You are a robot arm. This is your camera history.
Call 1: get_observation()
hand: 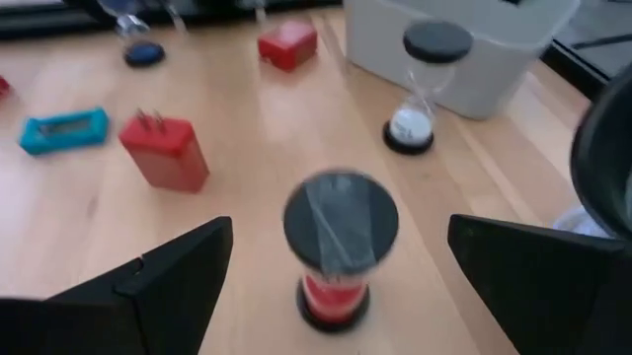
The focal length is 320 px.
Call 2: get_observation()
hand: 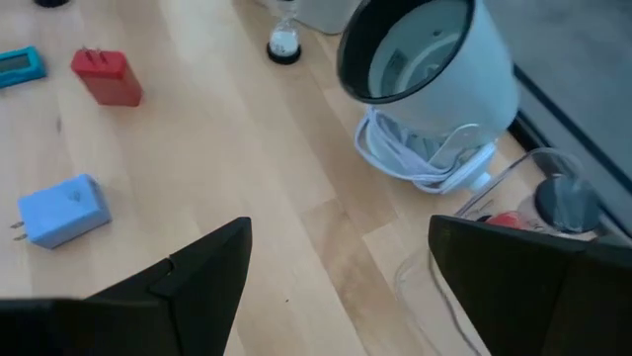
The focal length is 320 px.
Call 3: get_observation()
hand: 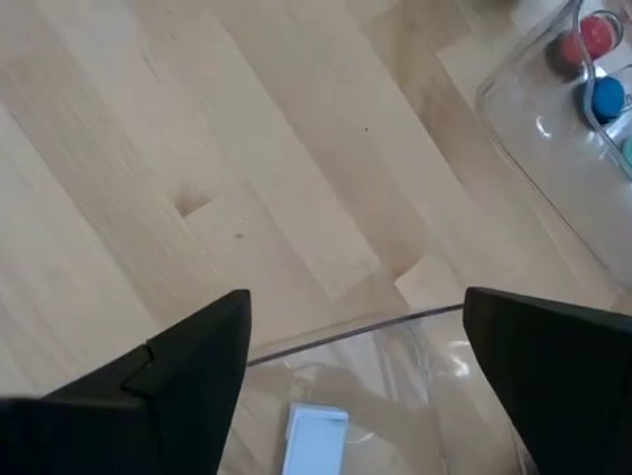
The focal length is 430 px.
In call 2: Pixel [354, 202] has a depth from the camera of 0.341 m.
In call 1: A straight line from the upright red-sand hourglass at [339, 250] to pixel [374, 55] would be 0.278 m long.
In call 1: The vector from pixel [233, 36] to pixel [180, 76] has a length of 0.098 m.
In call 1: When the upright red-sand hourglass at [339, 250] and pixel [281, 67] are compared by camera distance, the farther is pixel [281, 67].
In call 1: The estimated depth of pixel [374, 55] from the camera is 0.343 m.
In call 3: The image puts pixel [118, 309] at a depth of 0.249 m.
